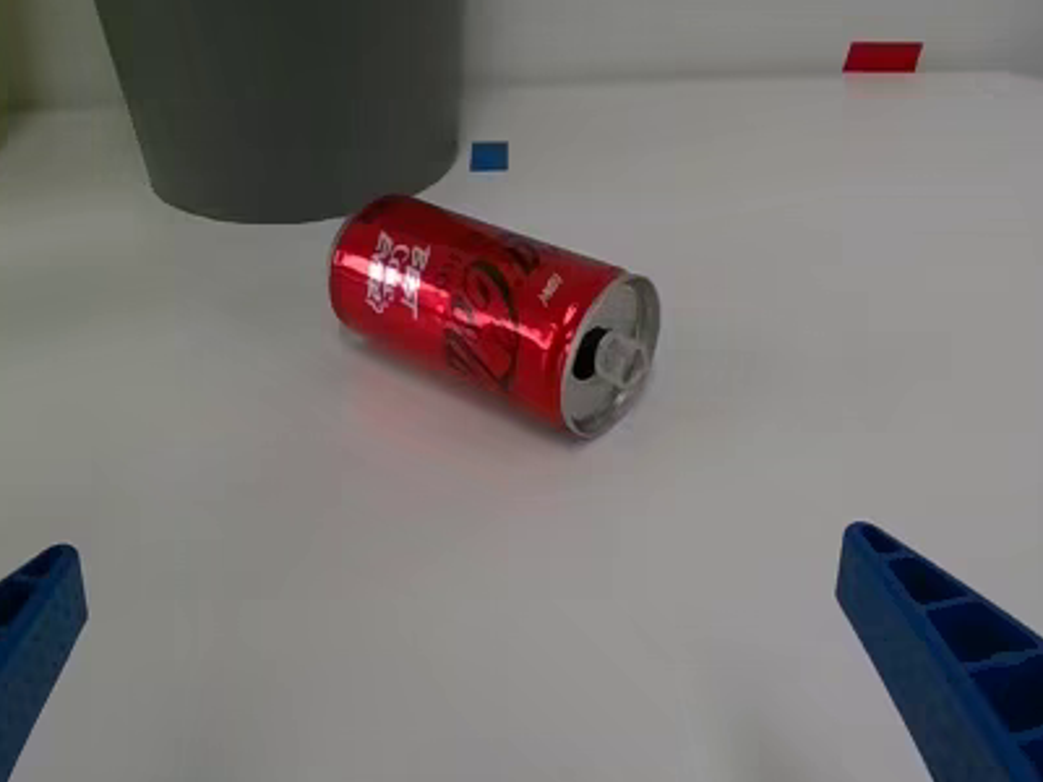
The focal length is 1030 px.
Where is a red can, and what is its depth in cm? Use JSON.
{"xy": [577, 345], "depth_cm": 29.8}
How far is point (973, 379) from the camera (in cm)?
34.0
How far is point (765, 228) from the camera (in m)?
0.443
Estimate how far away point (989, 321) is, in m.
0.371
